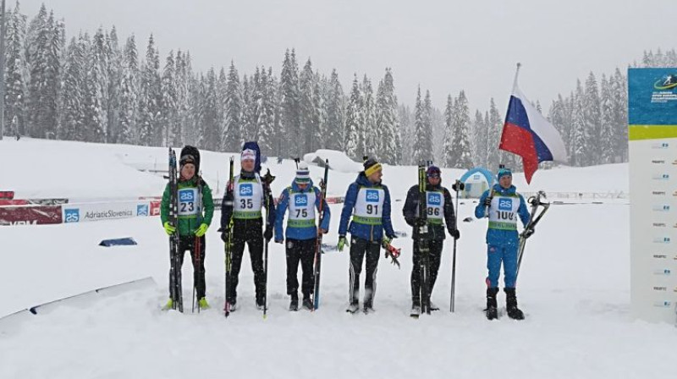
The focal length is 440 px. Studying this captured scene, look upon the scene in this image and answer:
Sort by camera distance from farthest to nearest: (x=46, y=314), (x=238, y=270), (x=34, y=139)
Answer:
(x=34, y=139) > (x=238, y=270) > (x=46, y=314)

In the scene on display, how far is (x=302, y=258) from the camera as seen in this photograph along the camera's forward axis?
7.07 m

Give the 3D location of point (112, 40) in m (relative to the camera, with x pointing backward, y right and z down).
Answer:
(-73.75, -37.79, -24.94)

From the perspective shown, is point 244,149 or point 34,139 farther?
point 34,139

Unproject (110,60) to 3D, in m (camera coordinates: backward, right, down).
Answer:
(-66.38, -34.27, -19.39)

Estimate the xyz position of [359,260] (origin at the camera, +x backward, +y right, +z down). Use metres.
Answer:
(-7.03, 0.33, 1.14)

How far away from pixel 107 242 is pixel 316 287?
687 centimetres

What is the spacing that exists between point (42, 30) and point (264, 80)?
1097 inches

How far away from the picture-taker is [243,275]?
9.09 m

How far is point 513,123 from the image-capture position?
788cm

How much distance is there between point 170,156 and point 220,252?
5531mm

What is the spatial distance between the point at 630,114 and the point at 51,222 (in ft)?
58.4

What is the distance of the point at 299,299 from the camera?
7434 mm

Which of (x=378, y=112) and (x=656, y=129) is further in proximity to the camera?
(x=378, y=112)

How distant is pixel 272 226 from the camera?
6945 mm

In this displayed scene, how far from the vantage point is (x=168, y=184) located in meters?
6.68

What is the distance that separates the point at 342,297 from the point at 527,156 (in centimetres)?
411

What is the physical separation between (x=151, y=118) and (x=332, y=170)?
2863 cm

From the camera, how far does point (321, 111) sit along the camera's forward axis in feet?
222

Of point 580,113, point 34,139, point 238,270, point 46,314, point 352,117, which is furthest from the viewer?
point 580,113

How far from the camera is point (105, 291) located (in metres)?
6.73

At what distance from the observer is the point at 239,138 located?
6706 centimetres
